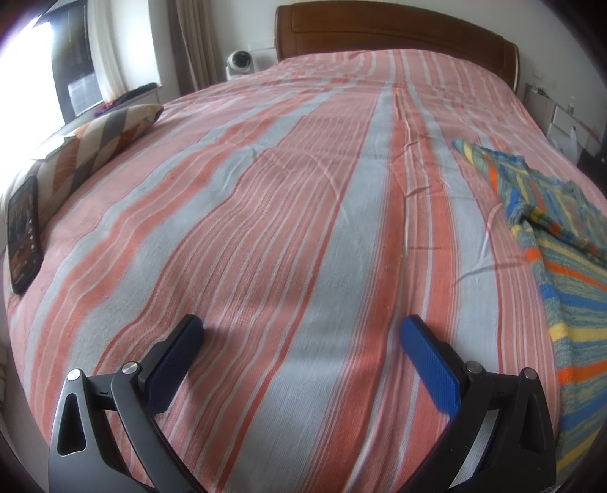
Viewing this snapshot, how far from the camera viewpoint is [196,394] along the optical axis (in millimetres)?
71

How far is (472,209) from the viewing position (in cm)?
13.4

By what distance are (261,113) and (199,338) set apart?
319mm

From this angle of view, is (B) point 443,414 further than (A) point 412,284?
No

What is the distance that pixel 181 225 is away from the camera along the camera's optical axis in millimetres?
136

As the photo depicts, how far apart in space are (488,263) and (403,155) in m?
0.128

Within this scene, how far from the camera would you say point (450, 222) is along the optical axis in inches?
4.94

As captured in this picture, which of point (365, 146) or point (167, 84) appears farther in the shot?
point (167, 84)

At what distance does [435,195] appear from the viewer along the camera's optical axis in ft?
0.478

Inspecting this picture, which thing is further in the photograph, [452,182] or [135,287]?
[452,182]

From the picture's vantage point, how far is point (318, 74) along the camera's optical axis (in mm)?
681

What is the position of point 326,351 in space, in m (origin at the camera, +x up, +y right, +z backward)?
(-0.038, 0.010, -0.083)

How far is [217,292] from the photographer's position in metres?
0.102

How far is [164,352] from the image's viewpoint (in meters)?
0.066

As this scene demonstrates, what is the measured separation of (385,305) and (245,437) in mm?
77

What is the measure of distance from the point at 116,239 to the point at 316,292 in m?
0.146

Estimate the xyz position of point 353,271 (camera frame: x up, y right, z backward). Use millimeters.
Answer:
(-10, 24, -107)

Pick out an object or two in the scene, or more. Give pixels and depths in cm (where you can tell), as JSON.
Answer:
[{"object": "small striped garment", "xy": [561, 265]}, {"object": "zigzag cushion", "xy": [99, 144]}, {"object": "phone", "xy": [24, 231]}, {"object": "bed", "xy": [265, 212], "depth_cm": 13.9}]
